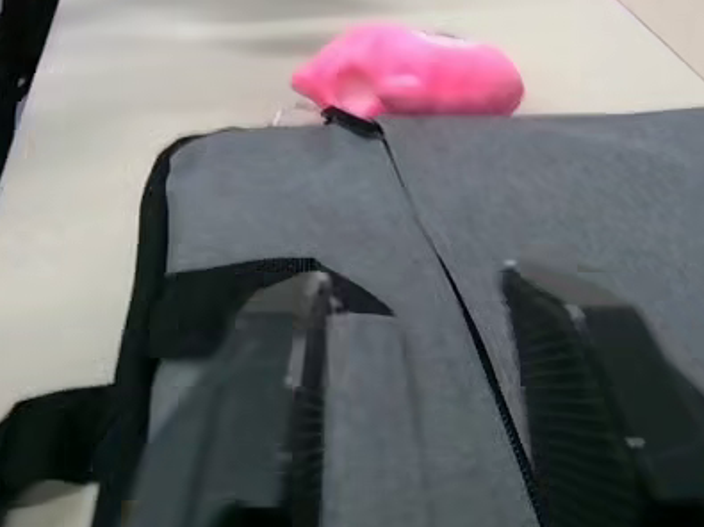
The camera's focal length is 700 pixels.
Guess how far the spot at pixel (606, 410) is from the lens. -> Roughly 66mm from the viewpoint.
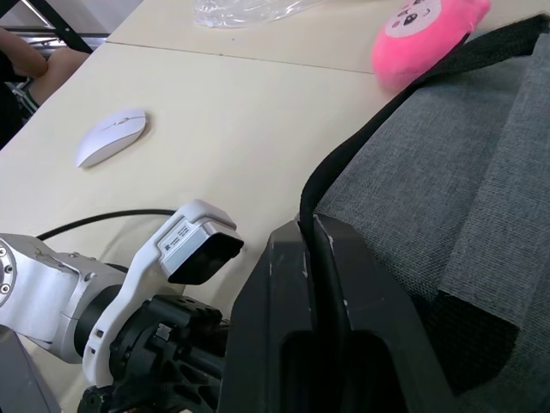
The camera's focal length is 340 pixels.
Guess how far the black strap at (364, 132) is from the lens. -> Roughly 137mm from the viewpoint.
